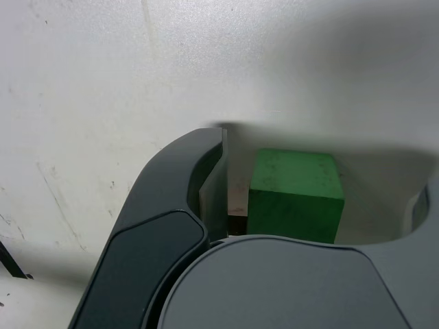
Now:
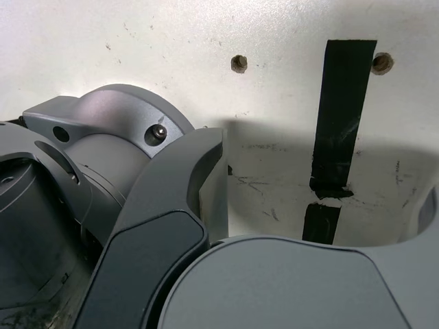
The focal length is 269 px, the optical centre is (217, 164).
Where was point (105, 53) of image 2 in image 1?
out of view
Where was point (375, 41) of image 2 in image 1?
out of view
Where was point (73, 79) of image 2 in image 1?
out of view
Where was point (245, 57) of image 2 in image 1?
out of view
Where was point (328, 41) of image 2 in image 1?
out of view
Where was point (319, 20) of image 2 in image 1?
out of view
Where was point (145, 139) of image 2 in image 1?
out of view
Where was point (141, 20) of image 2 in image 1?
out of view
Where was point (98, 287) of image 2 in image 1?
on the gripper
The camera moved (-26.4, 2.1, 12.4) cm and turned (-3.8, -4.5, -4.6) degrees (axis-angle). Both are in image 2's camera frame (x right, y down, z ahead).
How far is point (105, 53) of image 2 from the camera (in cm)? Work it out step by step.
In image 1: out of view, so can't triangulate
Depth ≈ 15.0 cm
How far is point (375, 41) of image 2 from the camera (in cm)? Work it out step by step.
In image 1: out of view, so can't triangulate
Depth ≈ 10.7 cm
